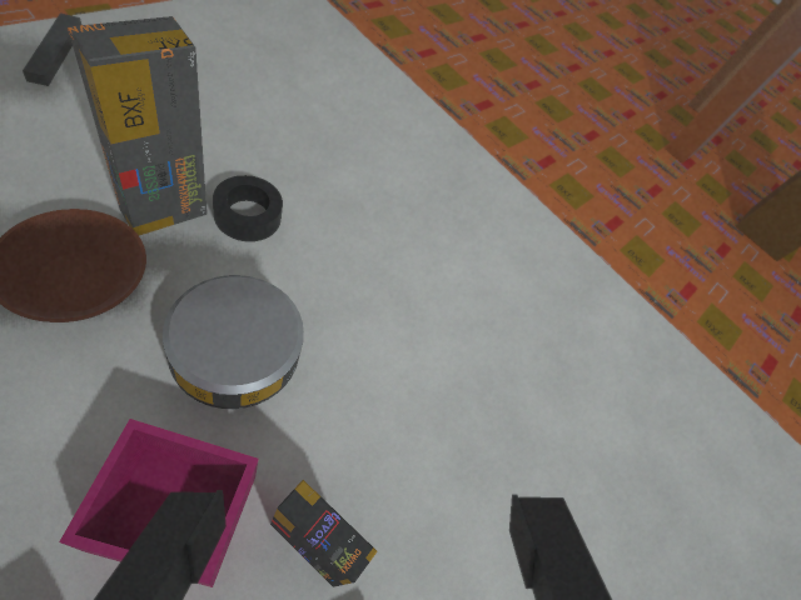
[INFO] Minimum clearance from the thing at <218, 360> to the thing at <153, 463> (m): 0.03 m
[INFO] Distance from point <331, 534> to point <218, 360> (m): 0.12 m
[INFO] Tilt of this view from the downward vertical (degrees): 35°
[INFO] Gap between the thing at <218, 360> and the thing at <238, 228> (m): 0.05 m
